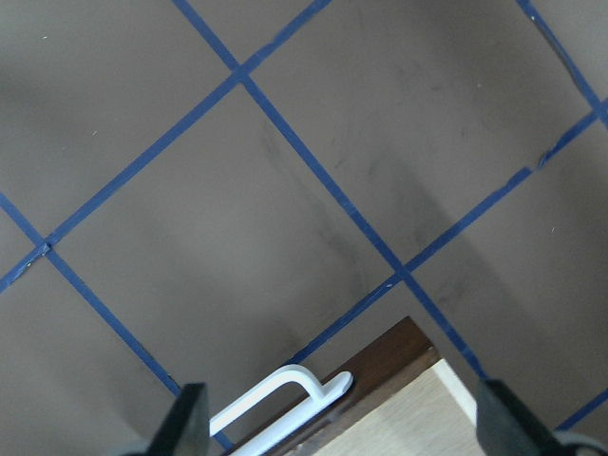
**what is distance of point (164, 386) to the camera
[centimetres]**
About 43.4 cm

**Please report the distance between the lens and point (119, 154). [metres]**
About 0.404 m

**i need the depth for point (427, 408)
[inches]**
About 12.0 in

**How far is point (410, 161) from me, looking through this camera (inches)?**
About 16.3 in

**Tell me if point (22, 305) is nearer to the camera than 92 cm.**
Yes

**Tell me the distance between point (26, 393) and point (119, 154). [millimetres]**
About 255 mm

